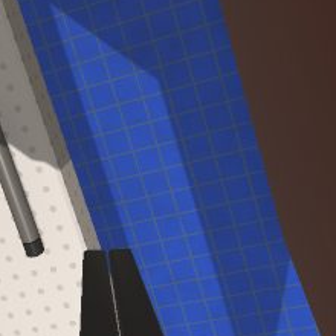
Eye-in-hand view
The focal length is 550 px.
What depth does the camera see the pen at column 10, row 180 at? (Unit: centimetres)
Estimated at 27.9 centimetres.
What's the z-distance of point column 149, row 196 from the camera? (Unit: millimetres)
Somewhere near 1015 millimetres.
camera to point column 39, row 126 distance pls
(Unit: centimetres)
Its depth is about 27.9 centimetres.
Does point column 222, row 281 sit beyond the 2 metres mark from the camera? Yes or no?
no
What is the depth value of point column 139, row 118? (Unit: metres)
About 0.965 metres from the camera.
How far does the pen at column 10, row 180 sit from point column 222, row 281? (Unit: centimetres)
Just about 83.3 centimetres.
